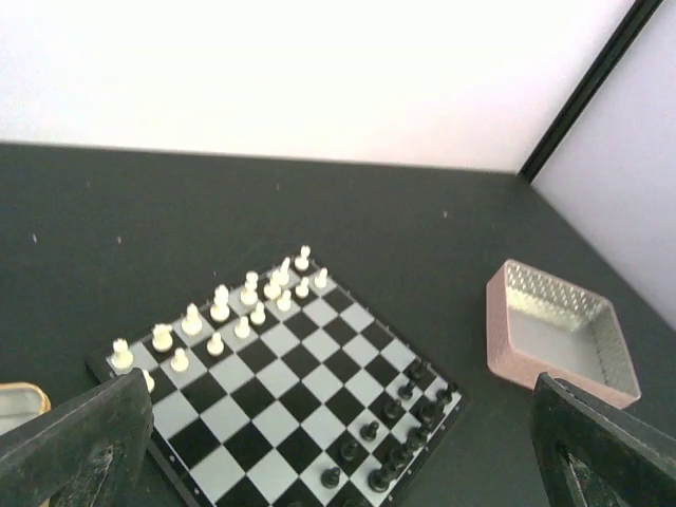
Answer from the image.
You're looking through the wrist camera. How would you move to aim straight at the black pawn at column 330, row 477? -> Correction is 1.1 cm left and 24.3 cm down.
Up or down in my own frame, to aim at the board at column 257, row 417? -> Shift down, then it points at the board at column 257, row 417.
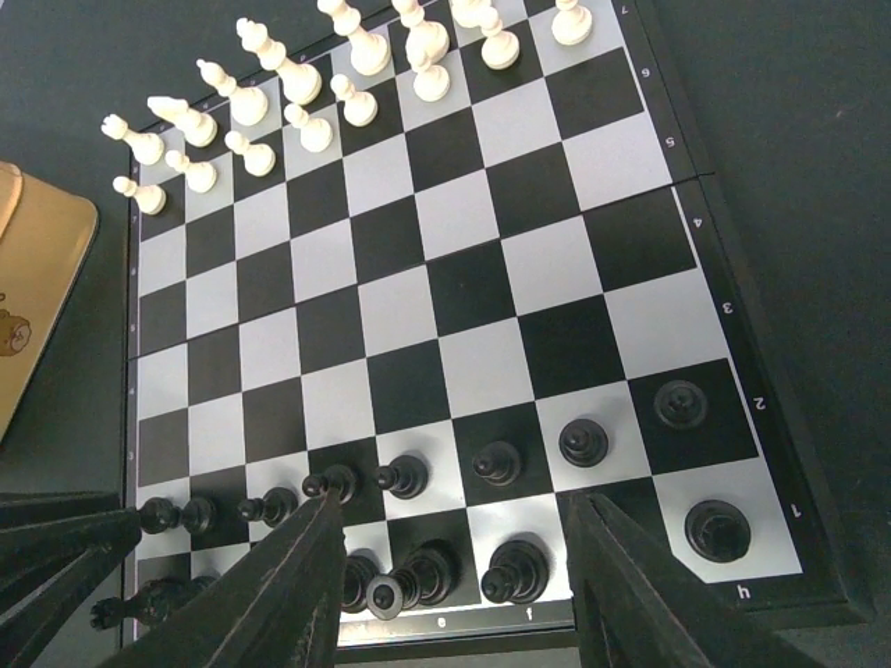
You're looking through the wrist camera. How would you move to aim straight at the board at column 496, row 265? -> Correction is 1.6 cm right and 0.5 cm up.
